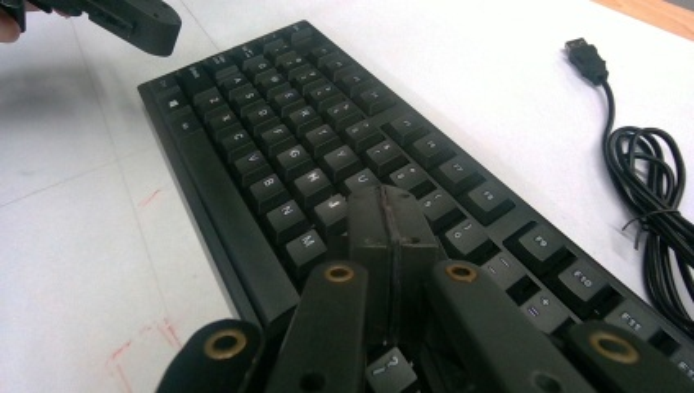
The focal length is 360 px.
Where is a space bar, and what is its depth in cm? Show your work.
Position in the image: (269, 287)
Opposite edges: (222, 239), (256, 223)
Size in pixels = √((256 − 222)² + (239 − 223)²) = 38 px
Physical size ≈ 1.6 cm
Depth = focal length × physical size / size in pixels = 360 × 1.6 / 38 = 15.2 cm
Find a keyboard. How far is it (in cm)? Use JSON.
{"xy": [287, 131], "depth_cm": 18.8}
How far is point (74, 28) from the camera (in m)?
0.30
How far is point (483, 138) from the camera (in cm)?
20.9
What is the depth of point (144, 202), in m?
0.19
